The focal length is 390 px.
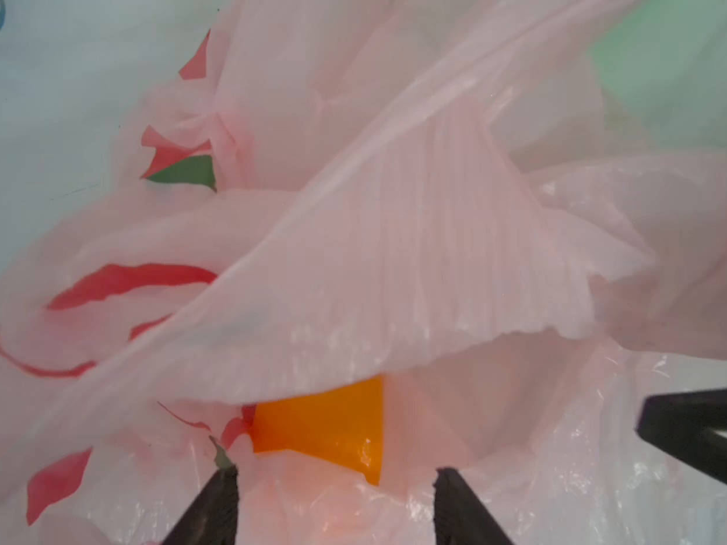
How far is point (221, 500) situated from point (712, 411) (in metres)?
0.126

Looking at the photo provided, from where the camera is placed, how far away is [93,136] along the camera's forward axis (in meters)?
0.199

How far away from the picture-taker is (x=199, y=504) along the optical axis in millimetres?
77

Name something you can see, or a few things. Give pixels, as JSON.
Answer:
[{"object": "bag", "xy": [388, 269]}]

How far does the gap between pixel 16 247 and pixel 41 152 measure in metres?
0.048

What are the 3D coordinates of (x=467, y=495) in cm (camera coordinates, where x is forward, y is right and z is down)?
(8.2, 2.1, 4.2)

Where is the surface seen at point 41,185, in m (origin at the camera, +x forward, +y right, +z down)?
(0.192, -0.167, -0.042)

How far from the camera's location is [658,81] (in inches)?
11.16

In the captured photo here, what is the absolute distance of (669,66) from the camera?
28.7cm

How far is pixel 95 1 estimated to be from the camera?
206mm

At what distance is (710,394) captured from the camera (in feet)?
0.370

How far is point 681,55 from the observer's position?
0.952 ft

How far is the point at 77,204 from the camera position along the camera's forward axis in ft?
0.641
